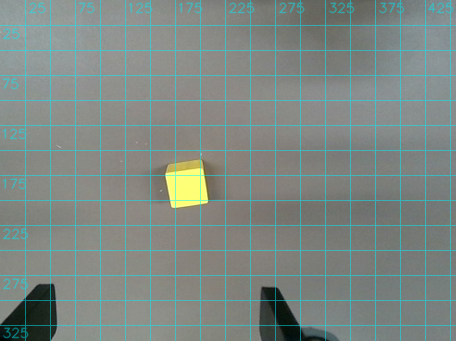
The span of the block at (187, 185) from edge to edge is 0.052 meters.
